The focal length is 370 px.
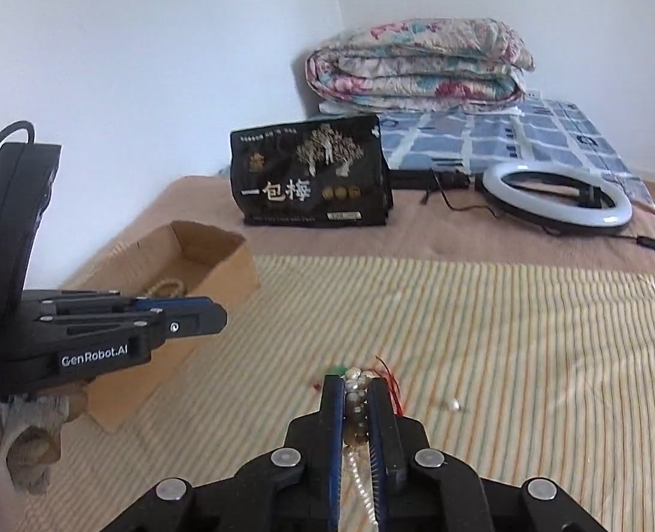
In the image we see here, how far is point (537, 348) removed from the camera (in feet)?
0.94

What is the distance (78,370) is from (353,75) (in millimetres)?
1227

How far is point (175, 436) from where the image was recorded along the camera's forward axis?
0.28 m

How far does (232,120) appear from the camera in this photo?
0.95 meters

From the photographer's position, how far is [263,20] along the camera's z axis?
0.97 m

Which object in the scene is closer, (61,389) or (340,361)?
(61,389)

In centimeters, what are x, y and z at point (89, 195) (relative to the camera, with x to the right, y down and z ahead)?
(-46.4, -14.3, 60.3)

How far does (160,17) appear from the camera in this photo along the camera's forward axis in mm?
643

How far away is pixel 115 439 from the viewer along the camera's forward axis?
0.28m

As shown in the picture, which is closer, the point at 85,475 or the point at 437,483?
the point at 437,483

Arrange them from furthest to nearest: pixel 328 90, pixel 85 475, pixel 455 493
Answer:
1. pixel 328 90
2. pixel 85 475
3. pixel 455 493

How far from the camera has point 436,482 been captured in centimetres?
6.2

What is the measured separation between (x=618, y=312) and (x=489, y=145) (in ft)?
2.00

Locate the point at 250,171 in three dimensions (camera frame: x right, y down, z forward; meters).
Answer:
(-0.118, -0.144, 0.544)

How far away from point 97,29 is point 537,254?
0.86 meters

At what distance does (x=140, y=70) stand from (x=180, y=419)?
715 mm

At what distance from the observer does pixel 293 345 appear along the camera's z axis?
0.35 metres

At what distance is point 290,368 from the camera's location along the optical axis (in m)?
0.33

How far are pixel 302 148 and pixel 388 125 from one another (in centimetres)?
59.8

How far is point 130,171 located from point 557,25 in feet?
5.28

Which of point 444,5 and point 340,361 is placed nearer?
point 340,361

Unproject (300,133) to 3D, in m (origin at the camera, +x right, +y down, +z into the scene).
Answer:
(-0.039, -0.188, 0.500)

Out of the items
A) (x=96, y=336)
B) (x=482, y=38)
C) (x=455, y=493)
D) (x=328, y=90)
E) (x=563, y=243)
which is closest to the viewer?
(x=455, y=493)
